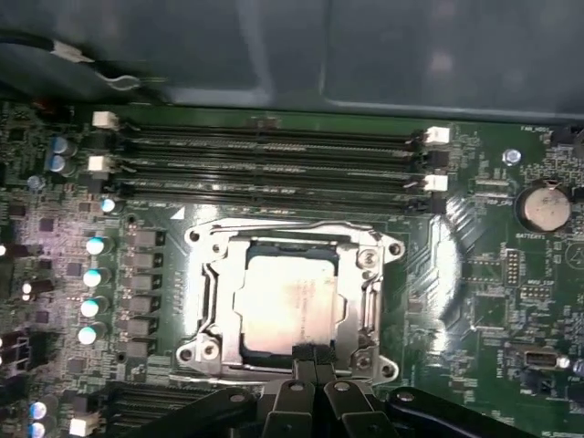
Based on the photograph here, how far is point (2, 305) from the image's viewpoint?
17.8 centimetres

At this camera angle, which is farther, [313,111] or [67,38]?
[313,111]

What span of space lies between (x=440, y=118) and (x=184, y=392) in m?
0.179

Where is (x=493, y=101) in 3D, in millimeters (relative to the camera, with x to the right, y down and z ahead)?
(88, -53, 157)

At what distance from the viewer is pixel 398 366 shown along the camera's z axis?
0.552 ft

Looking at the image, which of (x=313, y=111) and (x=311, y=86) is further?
(x=313, y=111)

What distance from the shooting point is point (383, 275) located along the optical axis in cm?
17.0

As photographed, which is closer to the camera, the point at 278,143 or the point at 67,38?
the point at 67,38

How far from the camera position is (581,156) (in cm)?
16.8

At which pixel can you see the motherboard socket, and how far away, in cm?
(212, 275), 16.9 cm

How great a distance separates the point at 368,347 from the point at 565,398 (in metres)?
0.094

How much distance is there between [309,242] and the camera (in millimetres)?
168

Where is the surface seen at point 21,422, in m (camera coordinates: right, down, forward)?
(-0.132, 0.097, 0.175)

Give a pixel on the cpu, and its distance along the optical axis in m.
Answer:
(290, 302), 0.164 m

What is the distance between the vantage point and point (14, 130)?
0.181 meters

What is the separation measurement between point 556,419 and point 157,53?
23.5cm

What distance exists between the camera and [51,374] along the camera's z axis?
0.175 meters

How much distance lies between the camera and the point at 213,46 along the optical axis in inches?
5.14

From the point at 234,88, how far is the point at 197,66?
0.95 inches
